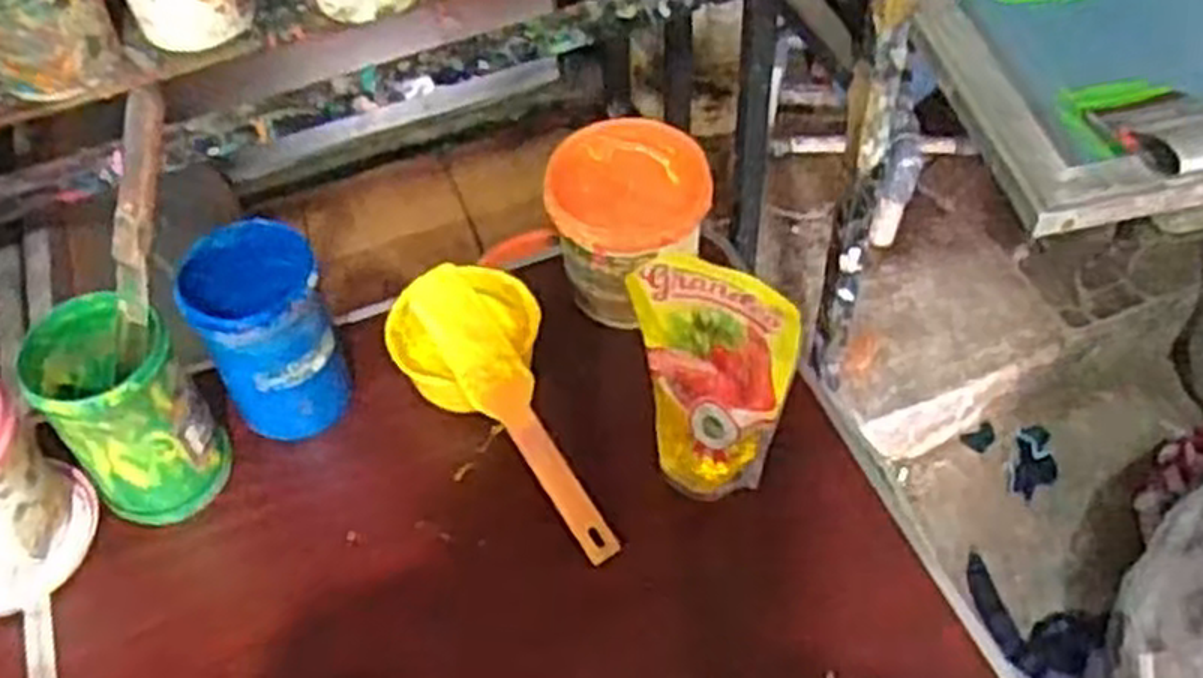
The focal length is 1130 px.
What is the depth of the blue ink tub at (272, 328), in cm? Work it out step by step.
Endpoints: (232, 222), (298, 441)
Actual span ≈ 17.4 cm
Span in pixels = √((298 - 232)² + (441 - 222)²) = 229 px
Depth = focal length · actual span / span in pixels = 1130 · 17.4 / 229 = 85.9 cm
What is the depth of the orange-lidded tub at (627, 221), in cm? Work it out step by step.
Endpoints: (627, 116), (627, 329)
Actual span ≈ 17.1 cm
Span in pixels = 329 - 116 = 213 px
Depth = focal length · actual span / span in pixels = 1130 · 17.1 / 213 = 90.7 cm
